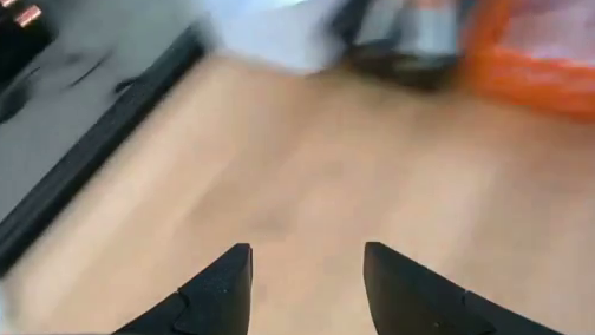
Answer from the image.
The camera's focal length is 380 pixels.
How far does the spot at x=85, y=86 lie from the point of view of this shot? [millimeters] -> 1794
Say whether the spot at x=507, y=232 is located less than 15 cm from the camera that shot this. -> no
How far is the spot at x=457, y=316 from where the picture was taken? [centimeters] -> 6.6
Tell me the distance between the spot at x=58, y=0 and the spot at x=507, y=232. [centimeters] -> 282.1
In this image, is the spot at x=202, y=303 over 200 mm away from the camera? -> no
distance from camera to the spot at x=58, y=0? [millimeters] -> 2302
